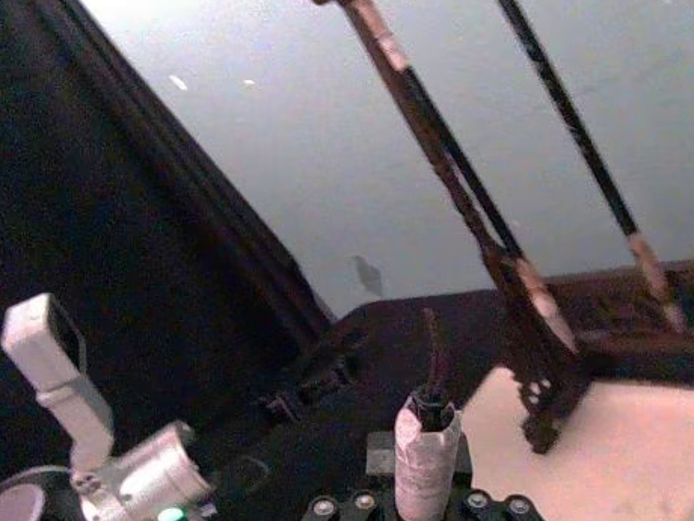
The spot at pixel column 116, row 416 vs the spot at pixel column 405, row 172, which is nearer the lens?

The spot at pixel column 405, row 172.

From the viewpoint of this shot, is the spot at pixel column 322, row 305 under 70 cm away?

No.

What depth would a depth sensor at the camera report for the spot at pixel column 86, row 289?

Approximately 93 cm.

